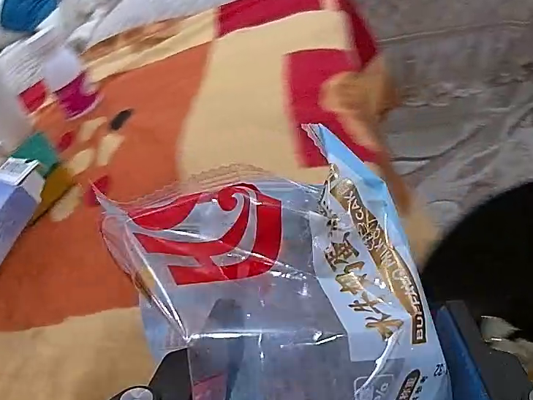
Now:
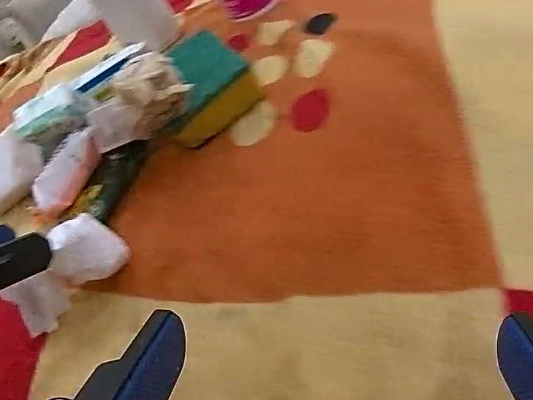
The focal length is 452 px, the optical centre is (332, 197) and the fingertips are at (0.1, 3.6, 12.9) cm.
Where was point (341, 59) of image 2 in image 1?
[124, 149]
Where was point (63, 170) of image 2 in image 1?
out of view
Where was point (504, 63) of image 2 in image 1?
[228, 139]
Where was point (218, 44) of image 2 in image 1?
[47, 143]
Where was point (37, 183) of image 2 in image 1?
out of view
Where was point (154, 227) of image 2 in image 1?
[1, 283]
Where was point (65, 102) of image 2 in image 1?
out of view
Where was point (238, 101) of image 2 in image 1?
[54, 189]
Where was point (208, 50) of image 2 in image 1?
[39, 149]
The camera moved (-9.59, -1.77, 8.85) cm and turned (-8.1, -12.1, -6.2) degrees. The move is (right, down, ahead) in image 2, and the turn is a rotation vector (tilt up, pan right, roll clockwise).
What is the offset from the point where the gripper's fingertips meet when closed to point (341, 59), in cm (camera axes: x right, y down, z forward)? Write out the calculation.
Match in image 1: (124, 149)
Lens distortion: too large to triangulate
Depth by eye ≈ 28.0 cm
Right of the camera ≈ 0.5 cm
Down from the camera ≈ -8.8 cm
Offset = (right, down, depth) − fingertips = (0.5, -8.8, 28.0) − (0.1, 3.6, 12.9) = (0.4, -12.4, 15.1) cm
Would closing now pinch that exact spot? no
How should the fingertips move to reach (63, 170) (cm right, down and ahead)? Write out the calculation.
Match in image 1: out of view, so can't triangulate
Depth by eye ≈ 26.9 cm
Right of the camera ≈ -18.3 cm
Down from the camera ≈ -1.9 cm
Offset = (right, down, depth) − fingertips = (-18.3, -1.9, 26.9) − (0.1, 3.6, 12.9) = (-18.4, -5.5, 14.0) cm
Would closing now pinch that exact spot? no
